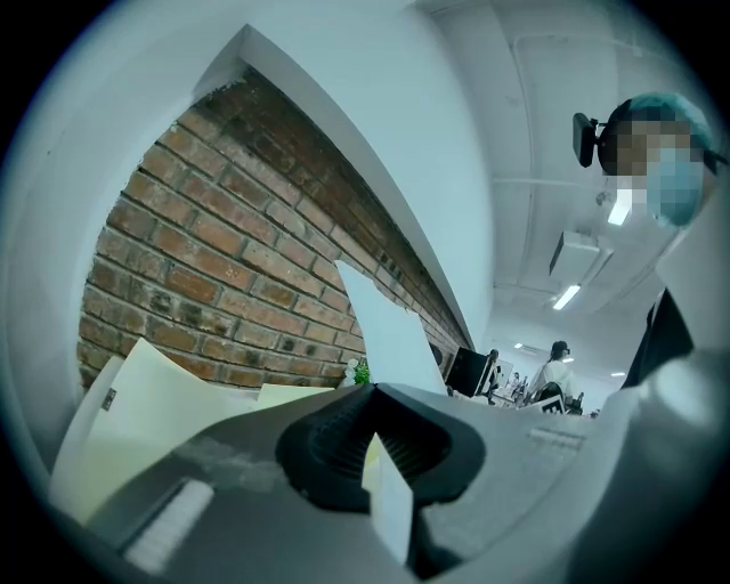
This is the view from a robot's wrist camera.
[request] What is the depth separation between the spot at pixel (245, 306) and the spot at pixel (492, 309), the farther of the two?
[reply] 360.3 cm.
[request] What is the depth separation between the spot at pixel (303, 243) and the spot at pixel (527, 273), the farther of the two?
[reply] 200.2 cm.
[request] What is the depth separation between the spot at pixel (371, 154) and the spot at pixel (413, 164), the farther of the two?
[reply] 10.1 cm.
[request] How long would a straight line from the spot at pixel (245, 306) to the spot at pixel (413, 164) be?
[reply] 61.5 cm.
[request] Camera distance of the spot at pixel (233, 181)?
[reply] 26.8 cm.
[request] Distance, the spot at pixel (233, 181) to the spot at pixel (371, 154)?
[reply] 32.2 cm.
